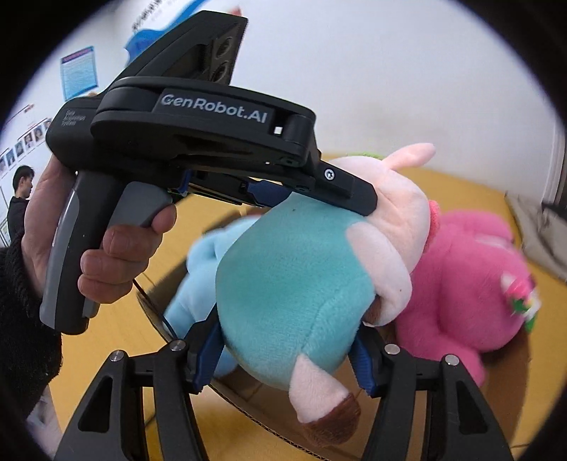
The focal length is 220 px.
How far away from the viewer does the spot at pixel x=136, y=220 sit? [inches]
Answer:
3.4 in.
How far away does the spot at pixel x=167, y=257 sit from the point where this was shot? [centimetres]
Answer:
44.4 cm.
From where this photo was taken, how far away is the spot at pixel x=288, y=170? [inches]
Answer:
3.0 in.
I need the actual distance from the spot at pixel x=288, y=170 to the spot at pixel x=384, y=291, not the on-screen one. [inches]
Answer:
2.5 in.
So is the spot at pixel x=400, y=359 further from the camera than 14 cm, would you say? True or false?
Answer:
False.
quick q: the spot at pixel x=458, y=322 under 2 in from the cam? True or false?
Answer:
False.
